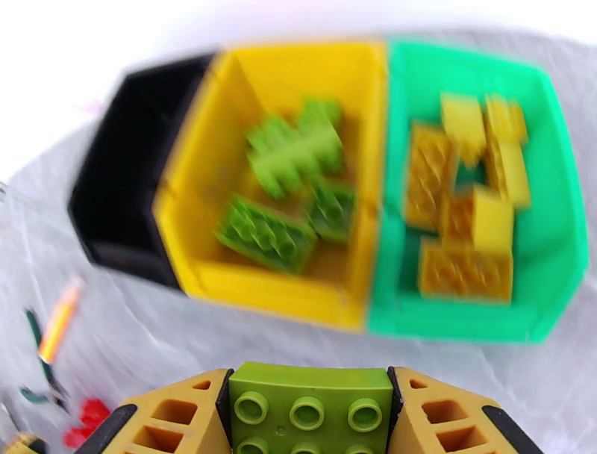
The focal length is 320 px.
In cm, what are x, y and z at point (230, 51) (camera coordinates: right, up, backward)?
(-5.7, 13.2, -20.2)

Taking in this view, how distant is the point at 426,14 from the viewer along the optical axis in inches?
9.98

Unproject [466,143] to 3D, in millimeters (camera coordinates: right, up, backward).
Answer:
(110, 59, -192)

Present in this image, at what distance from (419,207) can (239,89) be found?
0.15 m

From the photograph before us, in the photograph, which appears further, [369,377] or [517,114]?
[517,114]

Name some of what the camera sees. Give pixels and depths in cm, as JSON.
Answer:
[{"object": "yellow bin", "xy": [276, 291], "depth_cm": 17.9}, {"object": "black bin", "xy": [119, 187], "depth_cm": 25.4}, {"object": "light green brick", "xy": [307, 403], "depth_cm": 7.0}, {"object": "green bin", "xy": [463, 328], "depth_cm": 15.4}]

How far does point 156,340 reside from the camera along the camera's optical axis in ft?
0.76

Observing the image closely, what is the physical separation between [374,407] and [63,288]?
14.44 inches

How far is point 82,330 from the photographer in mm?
251

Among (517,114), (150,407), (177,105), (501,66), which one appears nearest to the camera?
(150,407)

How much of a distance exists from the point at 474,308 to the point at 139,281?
0.26 meters

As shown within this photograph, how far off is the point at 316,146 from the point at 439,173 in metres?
0.09

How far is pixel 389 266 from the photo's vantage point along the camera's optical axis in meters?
0.14

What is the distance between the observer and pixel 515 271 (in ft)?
0.62

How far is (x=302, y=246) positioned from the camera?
204 mm

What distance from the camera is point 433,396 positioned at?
0.07 meters

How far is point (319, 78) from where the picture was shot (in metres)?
0.22

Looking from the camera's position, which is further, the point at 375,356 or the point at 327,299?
the point at 375,356
